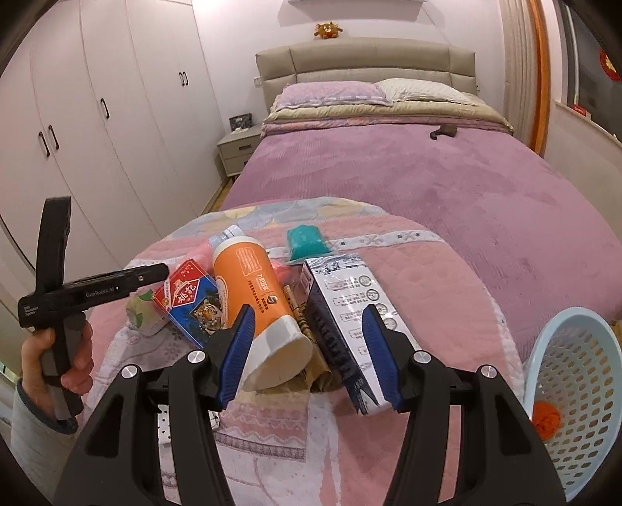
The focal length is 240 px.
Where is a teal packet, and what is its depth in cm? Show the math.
Position in the image: (305, 241)
Edge pixels: (287, 245), (323, 238)
Size in pixels = √((323 − 287)² + (245 − 238)²) = 37 px
Physical size ≈ 3.8 cm
Distance = focal length × physical size / size in pixels = 240 × 3.8 / 37 = 24.6 cm
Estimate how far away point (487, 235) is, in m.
0.496
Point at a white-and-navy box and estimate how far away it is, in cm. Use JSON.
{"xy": [350, 315], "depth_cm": 16.6}
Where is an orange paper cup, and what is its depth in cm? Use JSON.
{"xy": [256, 295], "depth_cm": 14.8}
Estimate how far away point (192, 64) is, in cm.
132.5
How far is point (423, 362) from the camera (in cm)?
7.1
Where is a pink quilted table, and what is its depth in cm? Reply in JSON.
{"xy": [427, 265], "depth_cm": 23.3}
